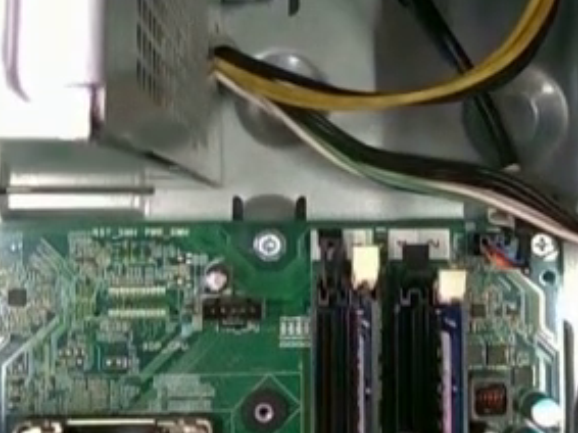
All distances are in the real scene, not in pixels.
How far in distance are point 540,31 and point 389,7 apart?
0.070m

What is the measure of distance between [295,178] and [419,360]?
0.059 metres

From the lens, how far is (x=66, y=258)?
21.4 cm

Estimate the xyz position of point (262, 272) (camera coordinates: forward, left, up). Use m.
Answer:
(0.215, 0.007, -0.014)

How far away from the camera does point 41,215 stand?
0.217 metres

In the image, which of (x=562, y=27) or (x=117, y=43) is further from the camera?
(x=562, y=27)

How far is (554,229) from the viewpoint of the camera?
8.04 inches

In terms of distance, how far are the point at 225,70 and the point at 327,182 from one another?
0.045 meters

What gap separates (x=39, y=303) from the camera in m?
0.214

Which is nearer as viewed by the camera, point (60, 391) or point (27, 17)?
point (27, 17)

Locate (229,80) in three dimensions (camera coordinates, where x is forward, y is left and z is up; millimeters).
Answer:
(203, 15, 34)

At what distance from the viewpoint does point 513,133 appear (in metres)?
0.226

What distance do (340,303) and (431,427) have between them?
0.127 ft

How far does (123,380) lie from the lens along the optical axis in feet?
0.703

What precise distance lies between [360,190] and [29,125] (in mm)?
157

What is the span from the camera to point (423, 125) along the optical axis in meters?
0.225

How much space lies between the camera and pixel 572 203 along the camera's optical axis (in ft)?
0.735

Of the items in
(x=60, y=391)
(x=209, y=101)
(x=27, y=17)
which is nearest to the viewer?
(x=27, y=17)

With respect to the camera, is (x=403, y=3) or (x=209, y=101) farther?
(x=403, y=3)

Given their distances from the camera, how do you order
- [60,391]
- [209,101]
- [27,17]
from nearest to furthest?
[27,17], [209,101], [60,391]

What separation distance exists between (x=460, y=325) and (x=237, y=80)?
0.265 ft

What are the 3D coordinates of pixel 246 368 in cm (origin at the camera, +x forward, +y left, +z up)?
(21.5, 1.1, -3.9)

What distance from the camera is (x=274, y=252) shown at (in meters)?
0.213
